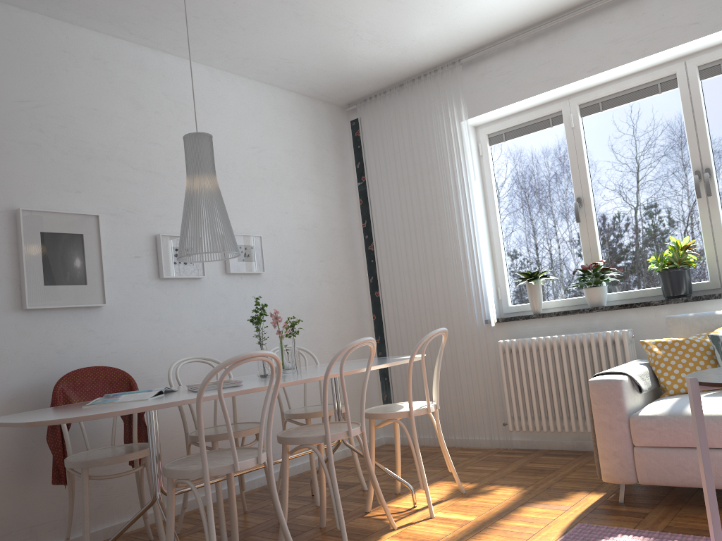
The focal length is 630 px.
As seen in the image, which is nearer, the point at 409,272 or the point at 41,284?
the point at 41,284

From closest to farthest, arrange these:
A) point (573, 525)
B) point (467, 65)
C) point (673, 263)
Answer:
point (573, 525)
point (673, 263)
point (467, 65)

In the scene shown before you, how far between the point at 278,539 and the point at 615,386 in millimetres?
1703

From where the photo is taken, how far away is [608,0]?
13.0 feet

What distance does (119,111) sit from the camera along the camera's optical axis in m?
3.78

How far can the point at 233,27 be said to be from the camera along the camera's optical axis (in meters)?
3.87

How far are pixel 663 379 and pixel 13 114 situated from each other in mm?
3633

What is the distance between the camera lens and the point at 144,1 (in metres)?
3.48

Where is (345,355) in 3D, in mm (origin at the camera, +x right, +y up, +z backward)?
(-66, -323, -2726)

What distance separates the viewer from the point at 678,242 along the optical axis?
12.5 feet

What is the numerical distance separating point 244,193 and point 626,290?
272 cm

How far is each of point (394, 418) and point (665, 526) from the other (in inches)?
51.1

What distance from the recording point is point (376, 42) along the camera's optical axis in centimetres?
429

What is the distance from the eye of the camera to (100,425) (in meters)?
3.43

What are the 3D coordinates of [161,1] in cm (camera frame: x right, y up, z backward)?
(-112, 157, -350)

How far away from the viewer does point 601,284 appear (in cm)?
429

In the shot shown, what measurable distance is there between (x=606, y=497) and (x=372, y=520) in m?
1.16

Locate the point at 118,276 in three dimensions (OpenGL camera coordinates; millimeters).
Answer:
(-1406, 29, -3630)

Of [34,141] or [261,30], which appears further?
[261,30]

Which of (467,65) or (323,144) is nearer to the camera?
(467,65)

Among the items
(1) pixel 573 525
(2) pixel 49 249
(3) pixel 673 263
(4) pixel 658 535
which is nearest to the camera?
(4) pixel 658 535

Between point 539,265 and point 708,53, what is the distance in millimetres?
1716

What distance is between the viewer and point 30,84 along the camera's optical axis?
11.1ft
